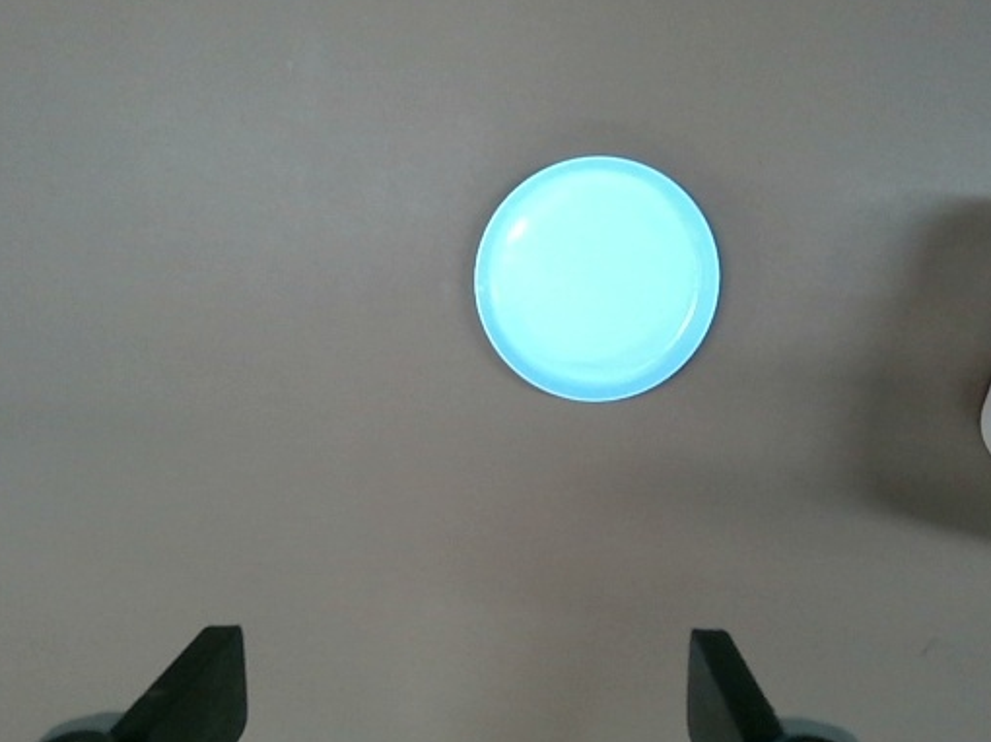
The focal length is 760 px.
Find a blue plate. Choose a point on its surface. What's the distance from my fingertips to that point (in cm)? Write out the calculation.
Where the fingertips would meet: pixel (466, 671), depth ≈ 16.4 cm
Blue plate: pixel (595, 282), depth ≈ 58.6 cm
Forward = object depth - fingertip depth = 58.6 - 16.4 = 42.2 cm
Right of the fingertips ≈ 7.4 cm
Down from the fingertips ≈ -14.4 cm
Distance = sqrt(forward^2 + right^2 + down^2) = sqrt(42.2^2 + 7.4^2 + (-14.4)^2) = 45.2 cm
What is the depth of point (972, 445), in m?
0.592
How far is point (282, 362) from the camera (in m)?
0.622
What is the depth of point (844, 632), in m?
0.624
